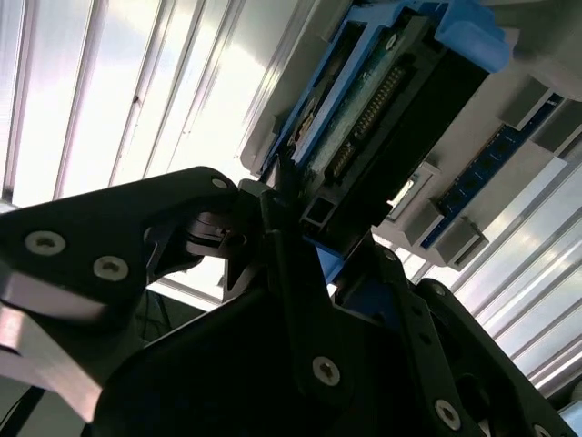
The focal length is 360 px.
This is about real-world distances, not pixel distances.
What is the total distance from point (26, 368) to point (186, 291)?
29.3 cm

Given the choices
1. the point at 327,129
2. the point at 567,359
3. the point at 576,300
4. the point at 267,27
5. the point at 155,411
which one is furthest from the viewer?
the point at 567,359

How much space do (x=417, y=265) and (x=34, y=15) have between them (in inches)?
13.97

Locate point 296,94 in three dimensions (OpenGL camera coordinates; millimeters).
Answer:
(5, 86, -254)

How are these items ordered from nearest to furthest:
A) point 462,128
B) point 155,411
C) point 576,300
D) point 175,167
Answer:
point 155,411, point 462,128, point 175,167, point 576,300

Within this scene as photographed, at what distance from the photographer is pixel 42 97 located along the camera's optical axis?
266 mm

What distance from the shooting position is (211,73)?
25.5 cm

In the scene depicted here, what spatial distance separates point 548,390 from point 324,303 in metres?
0.48

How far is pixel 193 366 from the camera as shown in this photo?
62 millimetres

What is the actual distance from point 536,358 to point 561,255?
140mm

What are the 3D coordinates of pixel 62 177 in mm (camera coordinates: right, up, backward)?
(-189, 32, -298)

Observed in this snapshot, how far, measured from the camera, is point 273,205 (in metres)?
0.11

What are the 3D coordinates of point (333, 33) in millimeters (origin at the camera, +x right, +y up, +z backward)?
(29, 119, -233)

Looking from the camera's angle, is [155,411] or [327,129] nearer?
[155,411]

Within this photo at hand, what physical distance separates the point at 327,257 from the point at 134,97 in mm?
220

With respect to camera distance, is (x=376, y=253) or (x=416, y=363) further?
(x=376, y=253)

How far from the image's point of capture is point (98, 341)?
0.06 metres

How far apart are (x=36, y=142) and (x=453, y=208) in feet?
1.08

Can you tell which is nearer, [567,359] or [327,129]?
[327,129]

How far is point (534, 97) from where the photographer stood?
0.23 m

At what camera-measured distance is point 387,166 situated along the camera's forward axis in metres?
0.10

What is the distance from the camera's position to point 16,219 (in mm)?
67

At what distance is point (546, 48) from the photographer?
0.11m
